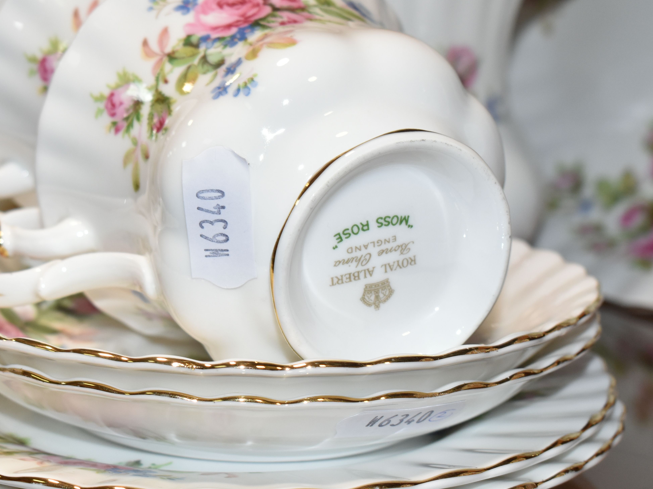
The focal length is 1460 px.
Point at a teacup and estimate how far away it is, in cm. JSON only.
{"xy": [253, 153], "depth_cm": 27.4}
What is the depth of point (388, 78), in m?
0.278
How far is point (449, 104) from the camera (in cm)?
28.4
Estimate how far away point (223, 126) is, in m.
0.276
